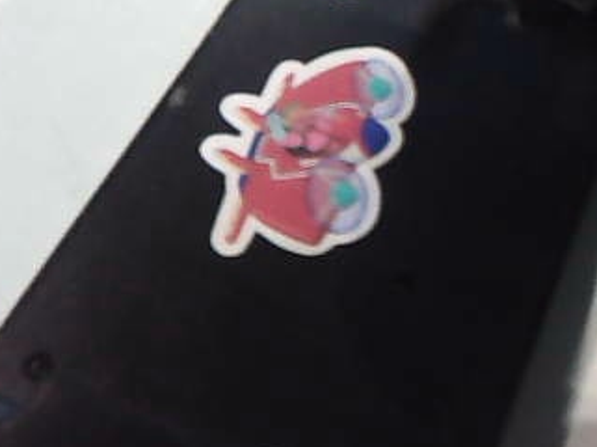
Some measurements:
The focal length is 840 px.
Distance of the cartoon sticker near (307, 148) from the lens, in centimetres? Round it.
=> 16 centimetres.
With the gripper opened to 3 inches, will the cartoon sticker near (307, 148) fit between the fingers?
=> Yes.
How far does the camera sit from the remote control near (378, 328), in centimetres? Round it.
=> About 14 centimetres from the camera.
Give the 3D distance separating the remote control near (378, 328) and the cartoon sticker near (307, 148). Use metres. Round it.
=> 0.04 metres
